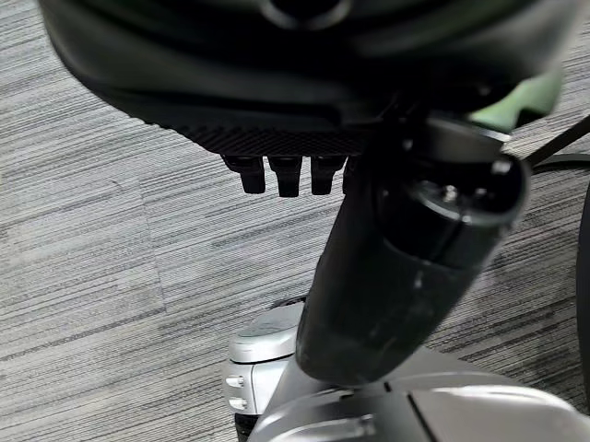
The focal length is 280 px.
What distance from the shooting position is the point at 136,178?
668 mm

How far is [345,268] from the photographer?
0.198 feet

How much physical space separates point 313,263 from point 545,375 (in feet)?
1.625

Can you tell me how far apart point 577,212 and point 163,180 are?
0.934m

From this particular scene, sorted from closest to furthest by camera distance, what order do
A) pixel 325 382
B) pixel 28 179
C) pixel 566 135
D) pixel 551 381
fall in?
pixel 325 382 → pixel 566 135 → pixel 551 381 → pixel 28 179

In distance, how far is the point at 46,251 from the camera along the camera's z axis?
2.066ft

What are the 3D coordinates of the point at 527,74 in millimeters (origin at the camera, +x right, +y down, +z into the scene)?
(37, -27, 47)

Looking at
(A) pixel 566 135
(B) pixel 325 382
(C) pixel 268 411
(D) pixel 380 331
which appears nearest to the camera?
(D) pixel 380 331

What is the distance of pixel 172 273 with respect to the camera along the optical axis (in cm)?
61.3

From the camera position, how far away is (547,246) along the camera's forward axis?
593mm

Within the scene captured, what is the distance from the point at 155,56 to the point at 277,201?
0.600 m

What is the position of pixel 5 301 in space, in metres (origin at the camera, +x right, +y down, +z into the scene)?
(-0.667, 0.152, 0.604)

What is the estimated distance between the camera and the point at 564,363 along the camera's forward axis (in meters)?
0.542

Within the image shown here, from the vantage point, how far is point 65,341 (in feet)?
1.925

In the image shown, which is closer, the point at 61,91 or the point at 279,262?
the point at 279,262

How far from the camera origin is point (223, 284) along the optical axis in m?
0.603

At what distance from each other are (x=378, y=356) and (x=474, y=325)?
0.607 meters

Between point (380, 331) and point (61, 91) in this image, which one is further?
point (61, 91)

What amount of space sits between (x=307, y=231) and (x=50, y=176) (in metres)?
0.639

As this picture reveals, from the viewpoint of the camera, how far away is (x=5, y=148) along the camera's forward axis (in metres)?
0.696

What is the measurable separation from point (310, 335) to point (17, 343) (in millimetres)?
827

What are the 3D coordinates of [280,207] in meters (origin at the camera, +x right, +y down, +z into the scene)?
(-0.064, -0.056, 0.638)
